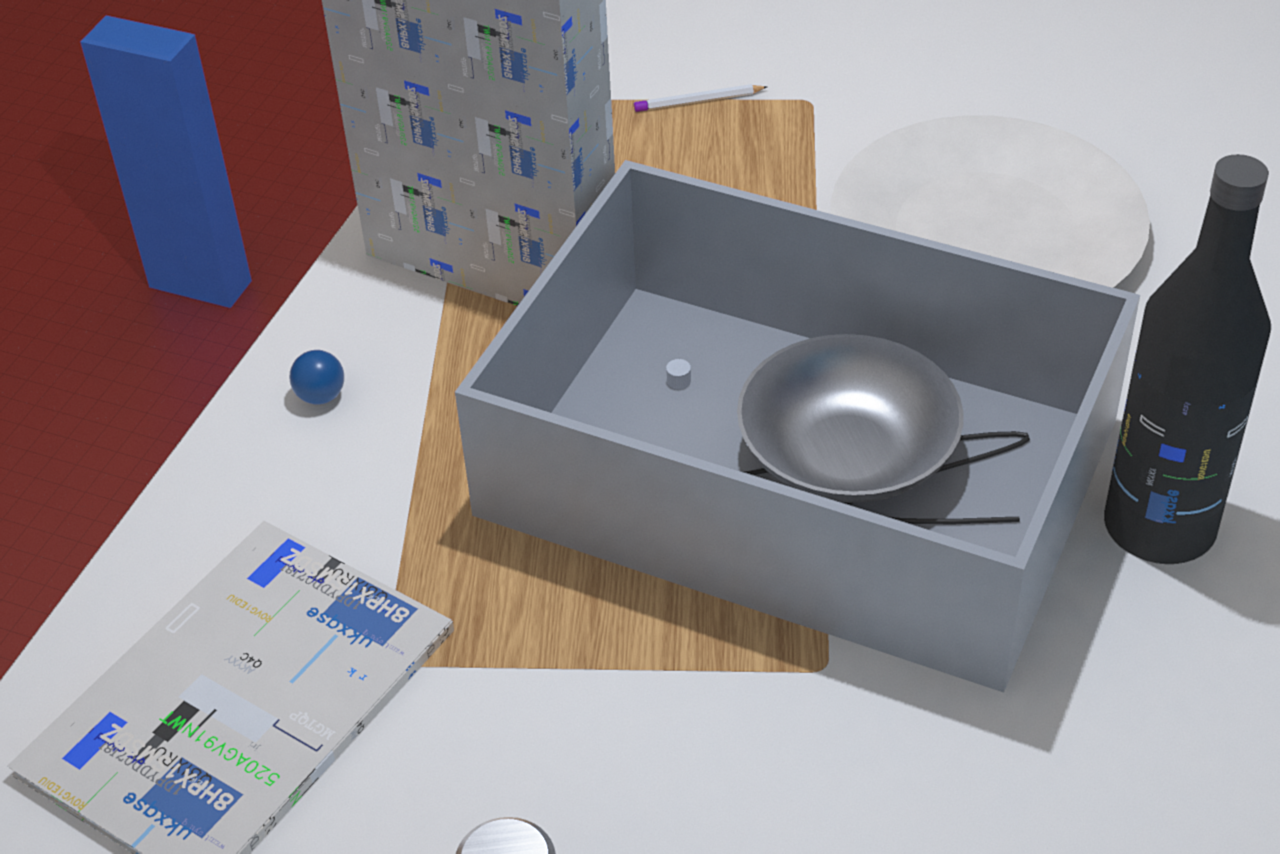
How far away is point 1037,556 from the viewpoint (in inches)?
47.68

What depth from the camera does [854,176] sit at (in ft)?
5.207

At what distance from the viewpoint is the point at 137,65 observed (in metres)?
2.599

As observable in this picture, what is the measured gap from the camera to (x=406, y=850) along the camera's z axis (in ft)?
3.898

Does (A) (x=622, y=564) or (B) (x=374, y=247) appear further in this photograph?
(B) (x=374, y=247)

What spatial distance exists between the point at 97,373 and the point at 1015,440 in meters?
1.735

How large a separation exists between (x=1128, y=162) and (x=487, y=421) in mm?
629

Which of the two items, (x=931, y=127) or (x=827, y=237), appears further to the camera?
(x=931, y=127)

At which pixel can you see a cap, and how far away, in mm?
[678, 374], 1439 mm

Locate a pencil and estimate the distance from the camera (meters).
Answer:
(697, 97), 1.687 meters

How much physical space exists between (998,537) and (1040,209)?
1.145 ft

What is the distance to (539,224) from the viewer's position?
1446 millimetres

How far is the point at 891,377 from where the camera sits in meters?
1.417

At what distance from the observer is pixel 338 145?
3.144 meters

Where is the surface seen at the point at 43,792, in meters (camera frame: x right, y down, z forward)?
(-0.367, 0.225, 1.224)

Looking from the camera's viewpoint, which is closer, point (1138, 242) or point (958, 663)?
point (958, 663)

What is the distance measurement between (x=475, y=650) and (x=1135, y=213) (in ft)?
2.076

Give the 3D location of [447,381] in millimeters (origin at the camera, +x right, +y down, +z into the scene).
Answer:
(-142, -33, 1466)

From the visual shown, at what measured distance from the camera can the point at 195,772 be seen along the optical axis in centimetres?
121.9
